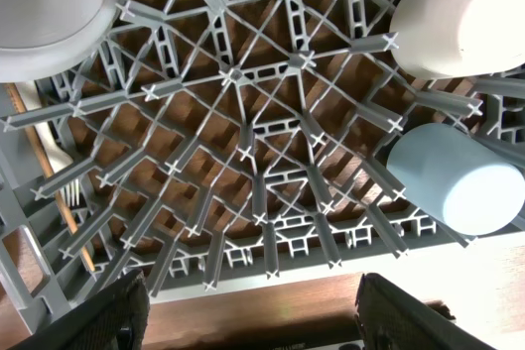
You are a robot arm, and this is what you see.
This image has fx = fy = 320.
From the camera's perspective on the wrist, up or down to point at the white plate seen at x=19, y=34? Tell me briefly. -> Up, in the camera frame.
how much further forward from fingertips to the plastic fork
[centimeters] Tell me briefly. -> About 21.7 cm along the axis.
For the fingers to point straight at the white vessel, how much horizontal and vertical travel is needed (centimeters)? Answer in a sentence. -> Go 12.8 cm right and 6.6 cm up.
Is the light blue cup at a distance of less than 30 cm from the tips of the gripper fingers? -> Yes.
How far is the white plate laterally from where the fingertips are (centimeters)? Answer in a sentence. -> It comes to 13.7 cm left.
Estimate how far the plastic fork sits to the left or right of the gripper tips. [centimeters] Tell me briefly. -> Looks like 19.3 cm left.
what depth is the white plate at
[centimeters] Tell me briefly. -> Around 18.5 cm.
